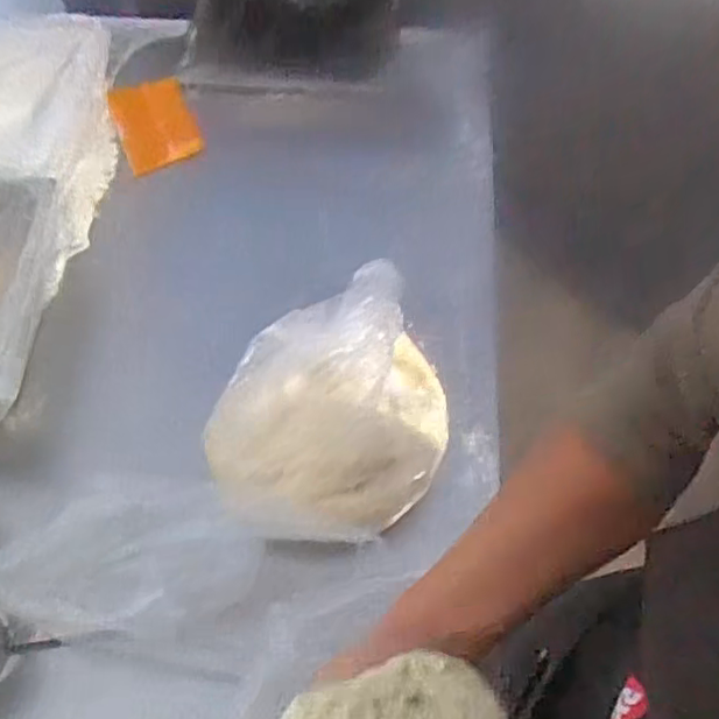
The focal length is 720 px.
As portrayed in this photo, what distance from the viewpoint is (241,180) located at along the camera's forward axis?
1.180 meters

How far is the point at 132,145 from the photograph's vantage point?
1.155 m

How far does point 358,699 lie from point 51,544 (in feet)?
1.295

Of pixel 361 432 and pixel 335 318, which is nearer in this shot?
pixel 361 432

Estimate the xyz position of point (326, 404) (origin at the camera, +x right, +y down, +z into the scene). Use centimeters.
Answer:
(-3.3, 4.6, 72.5)

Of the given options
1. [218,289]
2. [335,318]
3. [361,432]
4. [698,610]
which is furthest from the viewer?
[218,289]

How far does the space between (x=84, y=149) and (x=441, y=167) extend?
539 mm

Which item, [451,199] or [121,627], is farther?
[451,199]

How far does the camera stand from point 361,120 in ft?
4.393

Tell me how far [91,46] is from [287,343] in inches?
26.31

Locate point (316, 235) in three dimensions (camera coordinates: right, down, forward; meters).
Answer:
(-0.079, -0.221, 1.322)

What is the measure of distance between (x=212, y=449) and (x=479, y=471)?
11.68 inches

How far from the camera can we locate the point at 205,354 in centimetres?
130.7

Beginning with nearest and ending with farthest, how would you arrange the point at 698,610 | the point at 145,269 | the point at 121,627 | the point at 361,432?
the point at 698,610, the point at 121,627, the point at 361,432, the point at 145,269

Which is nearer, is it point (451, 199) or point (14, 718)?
point (14, 718)

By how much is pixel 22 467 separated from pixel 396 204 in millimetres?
723

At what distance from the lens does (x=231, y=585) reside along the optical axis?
653mm

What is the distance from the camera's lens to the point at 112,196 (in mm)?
1053

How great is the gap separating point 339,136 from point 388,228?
192 mm

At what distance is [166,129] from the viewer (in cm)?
116.2

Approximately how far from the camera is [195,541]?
651mm

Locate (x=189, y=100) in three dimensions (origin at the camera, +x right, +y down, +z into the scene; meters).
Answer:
(-0.268, -0.404, 1.156)

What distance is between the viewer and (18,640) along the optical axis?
26.69 inches
